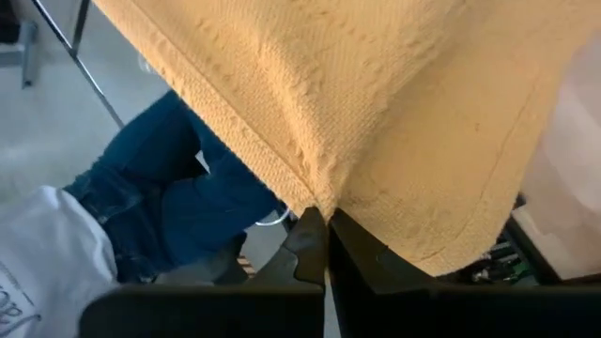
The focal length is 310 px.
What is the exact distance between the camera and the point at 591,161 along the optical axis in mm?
267

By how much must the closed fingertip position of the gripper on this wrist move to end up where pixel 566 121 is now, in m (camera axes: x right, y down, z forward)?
(0.229, -0.060, 0.159)

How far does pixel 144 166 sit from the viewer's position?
886mm

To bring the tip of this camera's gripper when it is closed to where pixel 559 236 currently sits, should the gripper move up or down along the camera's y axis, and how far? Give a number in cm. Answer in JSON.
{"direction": "down", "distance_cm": 4.9}

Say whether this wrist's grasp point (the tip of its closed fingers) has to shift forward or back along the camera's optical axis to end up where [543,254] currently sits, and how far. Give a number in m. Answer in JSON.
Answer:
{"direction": "forward", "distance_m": 0.204}

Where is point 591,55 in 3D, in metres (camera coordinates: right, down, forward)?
(0.239, -0.092, 0.246)

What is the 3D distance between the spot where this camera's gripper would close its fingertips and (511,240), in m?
0.31

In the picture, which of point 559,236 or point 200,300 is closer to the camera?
point 200,300

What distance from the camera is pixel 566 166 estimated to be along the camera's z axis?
278mm

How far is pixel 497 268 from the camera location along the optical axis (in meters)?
0.34

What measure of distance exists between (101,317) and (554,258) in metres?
0.40

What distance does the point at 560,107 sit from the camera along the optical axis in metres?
0.27

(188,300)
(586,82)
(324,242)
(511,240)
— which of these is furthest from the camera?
(511,240)

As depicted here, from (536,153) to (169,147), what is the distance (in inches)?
34.50

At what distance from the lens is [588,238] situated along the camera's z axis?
11.37 inches

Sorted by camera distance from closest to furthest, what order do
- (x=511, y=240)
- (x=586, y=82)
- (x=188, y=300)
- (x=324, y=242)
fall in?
1. (x=188, y=300)
2. (x=324, y=242)
3. (x=586, y=82)
4. (x=511, y=240)

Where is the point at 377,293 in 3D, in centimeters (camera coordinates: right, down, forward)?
(1.5, 2.4, 5.7)

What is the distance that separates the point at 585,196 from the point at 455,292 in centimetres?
34.7

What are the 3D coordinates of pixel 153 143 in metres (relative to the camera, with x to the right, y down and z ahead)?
(-0.430, -0.075, 0.896)

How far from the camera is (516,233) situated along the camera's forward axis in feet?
1.05

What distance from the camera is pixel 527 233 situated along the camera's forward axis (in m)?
0.32

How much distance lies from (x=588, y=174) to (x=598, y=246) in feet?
0.24

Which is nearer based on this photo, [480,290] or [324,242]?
[480,290]

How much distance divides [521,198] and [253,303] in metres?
0.36

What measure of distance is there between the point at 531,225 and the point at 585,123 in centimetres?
11.1

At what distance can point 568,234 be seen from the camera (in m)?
0.30

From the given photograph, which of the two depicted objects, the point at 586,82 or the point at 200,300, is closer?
the point at 200,300
